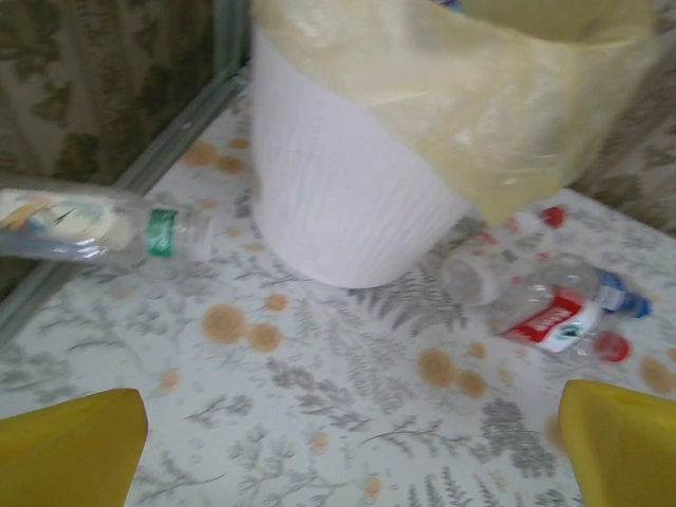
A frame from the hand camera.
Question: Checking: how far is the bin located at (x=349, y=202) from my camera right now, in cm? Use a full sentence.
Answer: The range from the camera to the bin located at (x=349, y=202) is 31 cm.

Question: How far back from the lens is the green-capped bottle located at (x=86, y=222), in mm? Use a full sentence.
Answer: The distance from the camera to the green-capped bottle located at (x=86, y=222) is 289 mm.

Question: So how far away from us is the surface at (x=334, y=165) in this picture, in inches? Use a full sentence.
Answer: The surface at (x=334, y=165) has a depth from the camera of 11 in.

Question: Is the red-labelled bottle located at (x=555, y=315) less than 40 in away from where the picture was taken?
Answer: Yes.

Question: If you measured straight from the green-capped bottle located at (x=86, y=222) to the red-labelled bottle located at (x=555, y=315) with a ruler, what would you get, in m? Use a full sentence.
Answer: The distance separating the green-capped bottle located at (x=86, y=222) and the red-labelled bottle located at (x=555, y=315) is roughly 0.43 m.

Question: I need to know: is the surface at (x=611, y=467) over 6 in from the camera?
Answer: No.

